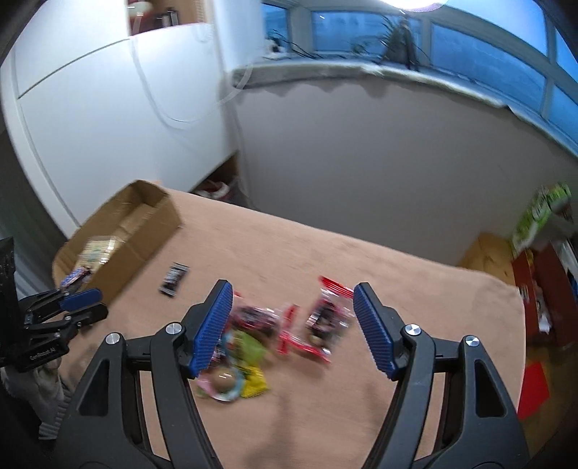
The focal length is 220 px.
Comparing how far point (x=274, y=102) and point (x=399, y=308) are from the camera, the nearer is point (x=399, y=308).
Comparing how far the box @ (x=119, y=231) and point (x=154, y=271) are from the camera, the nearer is point (x=154, y=271).
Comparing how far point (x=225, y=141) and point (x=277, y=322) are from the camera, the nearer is point (x=277, y=322).
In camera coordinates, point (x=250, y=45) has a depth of 0.641 meters.
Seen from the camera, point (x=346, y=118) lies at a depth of 0.571 meters.
